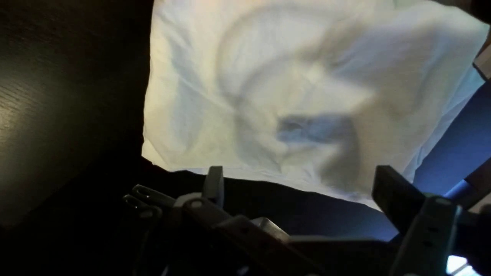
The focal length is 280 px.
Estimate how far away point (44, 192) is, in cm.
35.8
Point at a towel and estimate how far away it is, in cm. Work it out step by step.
Location: (268, 77)
Edge pixels: (149, 82), (460, 110)
Size in the image = sqrt((460 - 149)^2 + (110 - 82)^2) = 312 px
Physical size: about 37.2 cm
Depth = focal length * physical size / size in the image = 280 * 37.2 / 312 = 33.4 cm
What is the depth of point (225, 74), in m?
0.309
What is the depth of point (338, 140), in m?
0.345
